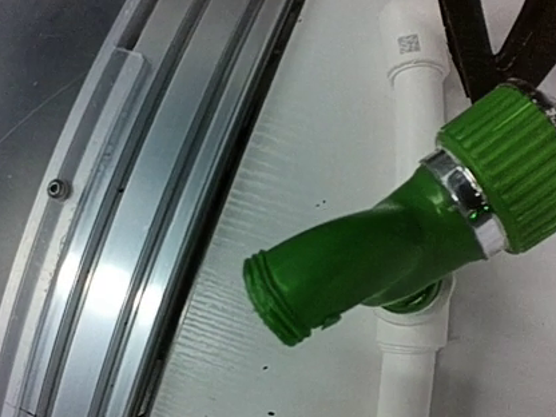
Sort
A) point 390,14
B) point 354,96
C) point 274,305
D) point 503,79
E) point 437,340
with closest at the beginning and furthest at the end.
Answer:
point 274,305 < point 503,79 < point 437,340 < point 390,14 < point 354,96

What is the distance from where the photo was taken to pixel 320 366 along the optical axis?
8.64 inches

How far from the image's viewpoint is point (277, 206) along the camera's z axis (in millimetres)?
234

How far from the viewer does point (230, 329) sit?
0.223 metres

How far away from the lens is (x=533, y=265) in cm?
22.7

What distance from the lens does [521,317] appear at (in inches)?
8.75

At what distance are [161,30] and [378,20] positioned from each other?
0.124m

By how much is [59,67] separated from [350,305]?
228 mm

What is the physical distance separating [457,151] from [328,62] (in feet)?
0.552

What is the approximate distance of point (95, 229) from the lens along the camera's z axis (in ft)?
0.727

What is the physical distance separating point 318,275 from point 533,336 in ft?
0.650

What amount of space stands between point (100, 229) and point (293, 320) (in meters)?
0.166

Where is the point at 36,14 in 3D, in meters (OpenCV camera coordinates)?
(-0.149, -0.125, 0.246)

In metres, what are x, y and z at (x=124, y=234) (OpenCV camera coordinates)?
(-0.076, 0.012, 0.221)

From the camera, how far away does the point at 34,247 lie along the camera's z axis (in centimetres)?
21.8

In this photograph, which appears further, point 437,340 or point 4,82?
point 4,82

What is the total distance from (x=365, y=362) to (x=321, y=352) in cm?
2.3

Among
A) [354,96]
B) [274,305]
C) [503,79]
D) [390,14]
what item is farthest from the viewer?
[354,96]

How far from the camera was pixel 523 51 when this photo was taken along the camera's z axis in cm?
11.7

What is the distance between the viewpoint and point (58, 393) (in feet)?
0.678

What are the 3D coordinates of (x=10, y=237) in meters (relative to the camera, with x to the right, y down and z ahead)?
(-0.145, 0.013, 0.221)

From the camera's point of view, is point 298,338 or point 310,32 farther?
point 310,32
